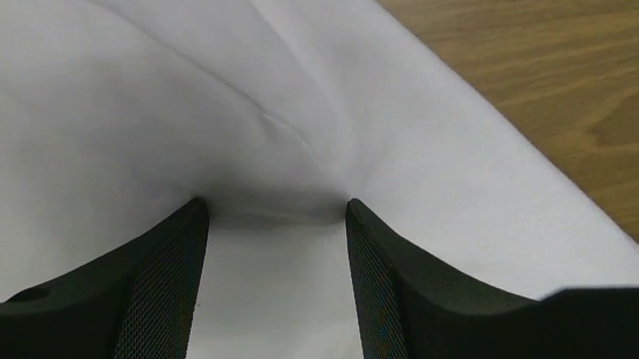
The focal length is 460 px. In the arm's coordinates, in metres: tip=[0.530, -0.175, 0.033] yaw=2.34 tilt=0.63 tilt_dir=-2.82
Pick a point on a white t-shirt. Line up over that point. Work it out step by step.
White t-shirt: at (92, 40)
Going straight down, the gripper lands at: (270, 203)
Gap right in the picture ≈ -0.049 m
Gap up in the picture ≈ 0.054 m
Picture right, in the arm's axes = (cos(yaw), sin(yaw)) = (cos(2.34), sin(2.34)) = (-0.696, 0.718)
Picture up, in the arm's axes = (-sin(yaw), cos(yaw)) = (-0.718, -0.696)
Move = gap right * picture right + gap up * picture up = -0.049 * (-0.696, 0.718) + 0.054 * (-0.718, -0.696) = (-0.005, -0.073) m
Goal = tip + move = (0.530, -0.175) + (-0.005, -0.073) = (0.525, -0.248) m
Distance to move = sqrt((-0.005)^2 + (-0.073)^2) = 0.073 m
Already lined up (within 0.02 m)? 0.073 >= 0.02, so no
